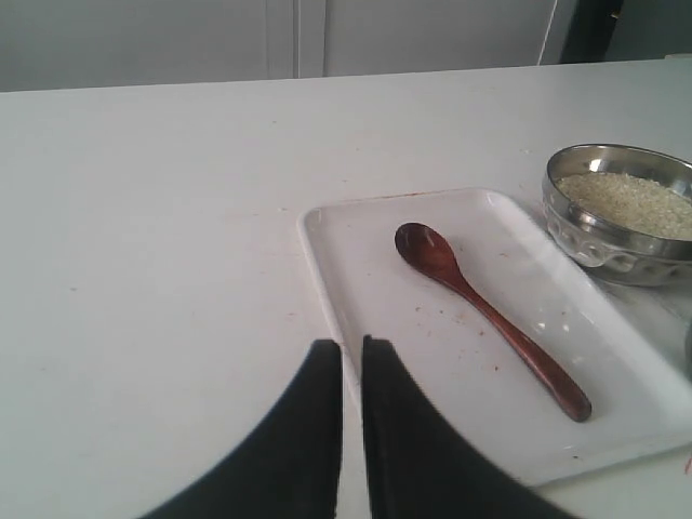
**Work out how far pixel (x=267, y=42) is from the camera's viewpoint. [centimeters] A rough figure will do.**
90 cm.

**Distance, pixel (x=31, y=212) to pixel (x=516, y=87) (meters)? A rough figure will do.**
0.65 m.

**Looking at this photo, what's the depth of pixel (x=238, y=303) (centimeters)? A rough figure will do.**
41 cm.

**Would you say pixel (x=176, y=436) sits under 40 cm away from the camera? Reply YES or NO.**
YES.

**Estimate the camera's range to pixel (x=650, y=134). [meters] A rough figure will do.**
0.68 m.

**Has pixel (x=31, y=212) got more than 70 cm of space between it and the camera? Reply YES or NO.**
NO.

